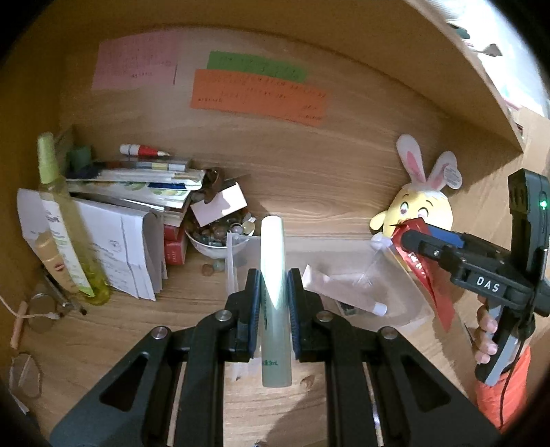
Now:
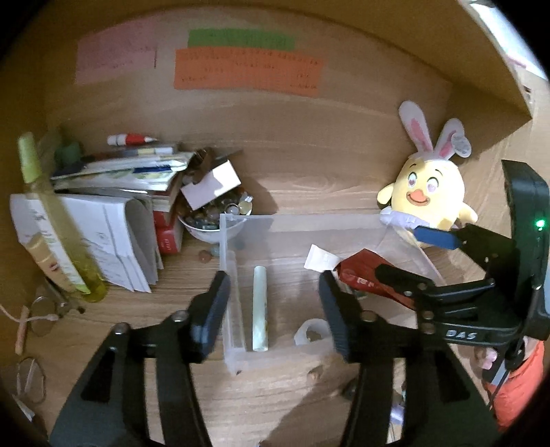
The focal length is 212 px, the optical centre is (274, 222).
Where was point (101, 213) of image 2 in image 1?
[118, 223]
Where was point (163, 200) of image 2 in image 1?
[175, 215]
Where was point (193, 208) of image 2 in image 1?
[201, 225]
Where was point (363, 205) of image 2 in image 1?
[356, 230]
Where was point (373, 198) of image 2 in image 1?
[366, 224]
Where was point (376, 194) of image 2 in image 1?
[369, 220]
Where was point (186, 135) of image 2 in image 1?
[197, 153]
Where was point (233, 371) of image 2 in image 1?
[233, 377]
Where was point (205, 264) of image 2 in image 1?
[208, 277]
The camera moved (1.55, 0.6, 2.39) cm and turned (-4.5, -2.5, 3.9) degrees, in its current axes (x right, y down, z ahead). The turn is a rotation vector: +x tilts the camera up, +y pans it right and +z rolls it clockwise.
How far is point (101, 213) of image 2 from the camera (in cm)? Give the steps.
Match in image 1: (118, 223)
Lens distortion: too large to triangulate
Estimated depth ≈ 14.7 cm
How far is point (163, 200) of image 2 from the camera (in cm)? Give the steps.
Match in image 1: (175, 215)
Lens distortion: too large to triangulate
Estimated depth ≈ 21.7 cm
